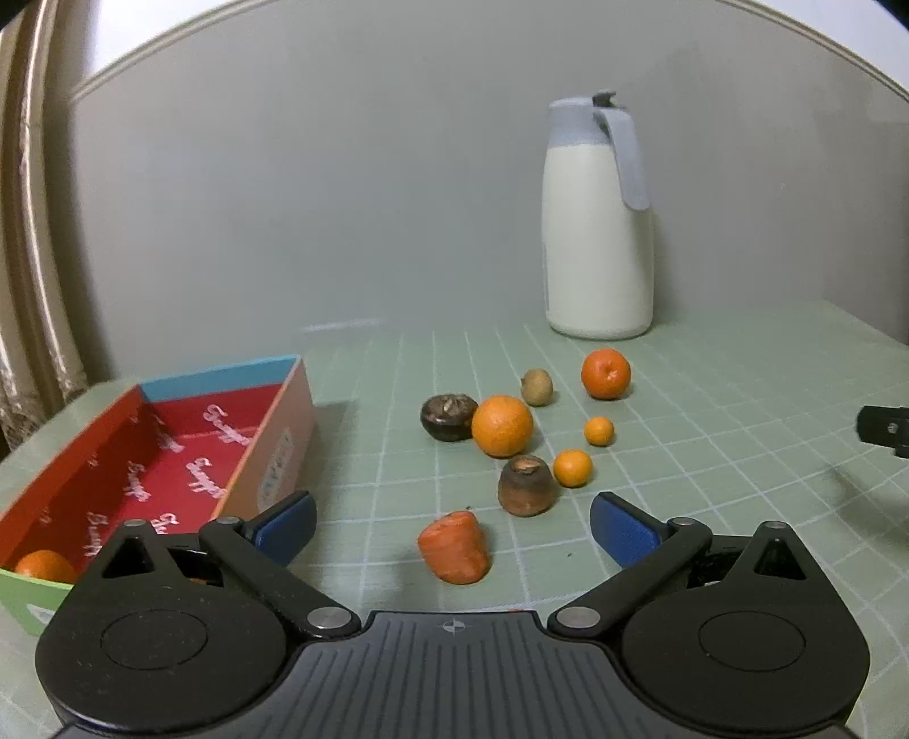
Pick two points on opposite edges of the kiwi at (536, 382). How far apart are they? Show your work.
Real size ≈ 2.8 cm
Edge pixels: (535, 368), (539, 407)
Size in pixels = √((539 − 535)² + (407 − 368)²) = 39 px
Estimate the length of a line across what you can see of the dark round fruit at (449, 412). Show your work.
Real size ≈ 3.2 cm
Edge pixels: (449, 393), (449, 442)
Size in pixels = 442 − 393 = 49 px
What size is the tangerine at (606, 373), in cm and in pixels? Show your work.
Real size ≈ 3.8 cm
Edge pixels: (606, 348), (606, 399)
Size in pixels = 399 − 348 = 51 px
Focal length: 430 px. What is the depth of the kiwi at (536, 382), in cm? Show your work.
Depth = focal length × real size ÷ size in pixels = 430 × 2.8 ÷ 39 = 30.9 cm
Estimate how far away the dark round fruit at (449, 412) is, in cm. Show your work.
Depth = focal length × real size ÷ size in pixels = 430 × 3.2 ÷ 49 = 28.1 cm
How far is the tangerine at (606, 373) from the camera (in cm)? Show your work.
Depth = focal length × real size ÷ size in pixels = 430 × 3.8 ÷ 51 = 32.0 cm
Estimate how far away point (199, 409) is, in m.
0.306
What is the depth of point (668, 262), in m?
0.505
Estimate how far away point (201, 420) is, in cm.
30.9
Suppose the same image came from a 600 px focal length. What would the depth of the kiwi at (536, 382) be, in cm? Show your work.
Depth = focal length × real size ÷ size in pixels = 600 × 2.8 ÷ 39 = 43.1 cm
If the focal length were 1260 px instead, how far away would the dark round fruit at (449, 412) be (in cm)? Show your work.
Depth = focal length × real size ÷ size in pixels = 1260 × 3.2 ÷ 49 = 82.3 cm
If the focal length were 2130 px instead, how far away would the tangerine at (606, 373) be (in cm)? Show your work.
Depth = focal length × real size ÷ size in pixels = 2130 × 3.8 ÷ 51 = 158.7 cm
